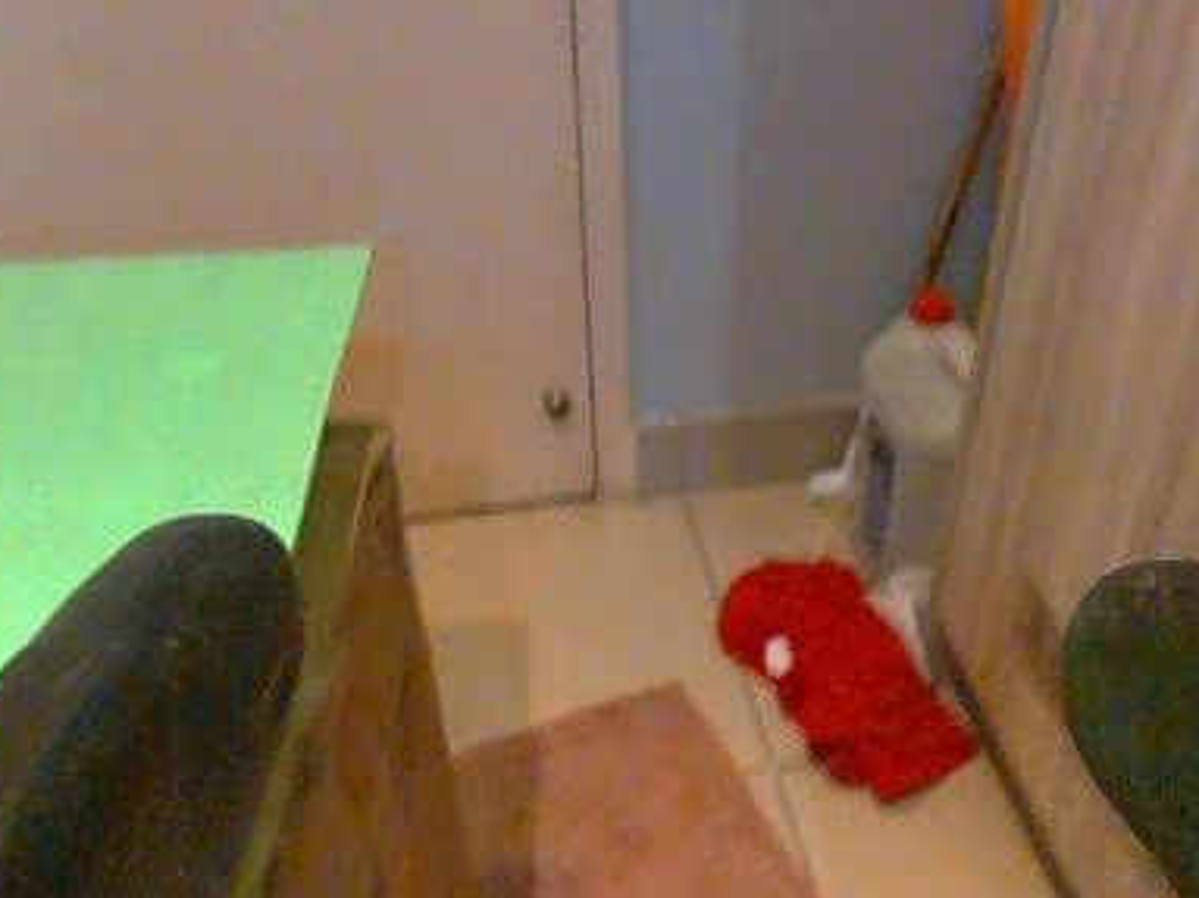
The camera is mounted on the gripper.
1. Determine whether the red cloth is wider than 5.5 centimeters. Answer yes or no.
yes
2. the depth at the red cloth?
100.2 centimeters
